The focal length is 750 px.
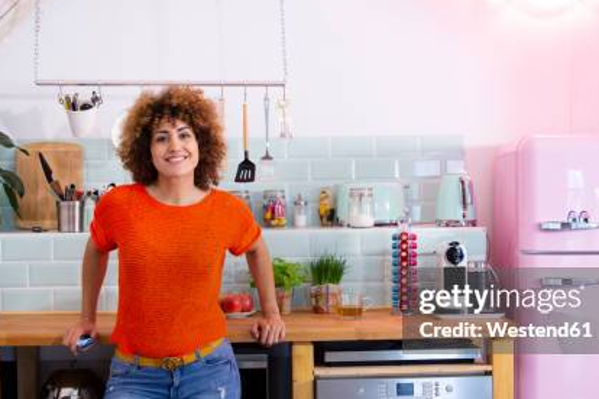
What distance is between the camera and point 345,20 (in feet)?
10.8

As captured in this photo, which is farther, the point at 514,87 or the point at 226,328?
the point at 514,87

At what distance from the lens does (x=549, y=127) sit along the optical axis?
10.8ft

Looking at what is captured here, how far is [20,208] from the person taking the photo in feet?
10.6

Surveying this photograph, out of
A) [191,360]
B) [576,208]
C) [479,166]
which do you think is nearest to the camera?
[191,360]

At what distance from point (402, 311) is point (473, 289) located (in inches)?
11.4

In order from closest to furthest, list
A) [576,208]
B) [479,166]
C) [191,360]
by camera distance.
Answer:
[191,360] < [576,208] < [479,166]

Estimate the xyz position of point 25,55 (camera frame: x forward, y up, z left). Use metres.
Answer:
(3.30, 0.62, 1.18)

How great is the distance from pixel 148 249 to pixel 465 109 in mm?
1743

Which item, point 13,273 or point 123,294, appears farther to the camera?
point 13,273

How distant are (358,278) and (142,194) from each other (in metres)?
1.21

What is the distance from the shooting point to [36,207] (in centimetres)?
321

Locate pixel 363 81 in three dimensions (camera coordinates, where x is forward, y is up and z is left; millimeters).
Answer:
(3299, 515, -282)

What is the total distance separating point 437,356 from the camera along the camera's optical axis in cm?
257

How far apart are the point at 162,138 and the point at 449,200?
1372 mm

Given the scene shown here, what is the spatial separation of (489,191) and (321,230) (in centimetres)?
78

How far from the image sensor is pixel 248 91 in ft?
10.8

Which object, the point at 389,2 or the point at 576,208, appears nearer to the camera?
the point at 576,208

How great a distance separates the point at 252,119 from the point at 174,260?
1299 millimetres

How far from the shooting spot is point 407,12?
10.8 feet

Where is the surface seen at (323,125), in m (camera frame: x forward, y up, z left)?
(3.30, 0.32, -0.10)

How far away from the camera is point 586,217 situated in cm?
267

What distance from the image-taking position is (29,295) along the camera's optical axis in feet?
10.1
